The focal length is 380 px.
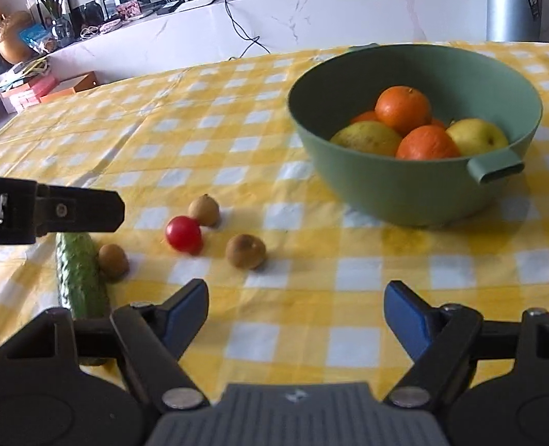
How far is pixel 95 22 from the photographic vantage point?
2.006 m

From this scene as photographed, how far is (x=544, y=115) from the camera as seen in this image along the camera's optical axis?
34.0cm

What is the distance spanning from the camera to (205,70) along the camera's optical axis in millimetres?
605

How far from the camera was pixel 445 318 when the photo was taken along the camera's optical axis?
0.092 metres

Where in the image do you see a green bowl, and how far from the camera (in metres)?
(407, 188), 0.222 metres

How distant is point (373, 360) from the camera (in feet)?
0.691

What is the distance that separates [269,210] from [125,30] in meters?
1.909

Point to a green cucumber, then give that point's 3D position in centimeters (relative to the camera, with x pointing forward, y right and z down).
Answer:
(80, 282), at (25.6, -14.1, 4.5)

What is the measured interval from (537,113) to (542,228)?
0.282ft

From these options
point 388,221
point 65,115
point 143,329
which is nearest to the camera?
point 143,329

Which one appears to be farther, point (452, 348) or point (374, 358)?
point (374, 358)

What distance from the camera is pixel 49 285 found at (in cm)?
31.0

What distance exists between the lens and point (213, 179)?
0.372 m

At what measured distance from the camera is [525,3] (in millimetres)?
1098

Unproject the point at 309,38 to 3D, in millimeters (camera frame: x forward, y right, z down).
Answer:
(1660, 158, -861)

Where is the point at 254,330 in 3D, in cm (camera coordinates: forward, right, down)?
(24.3, -1.4, 6.9)

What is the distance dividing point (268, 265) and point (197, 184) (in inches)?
5.31

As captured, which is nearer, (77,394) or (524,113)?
(77,394)

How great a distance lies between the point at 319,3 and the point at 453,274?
65.10 inches

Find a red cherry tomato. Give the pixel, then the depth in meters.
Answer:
(183, 234), 0.296 meters
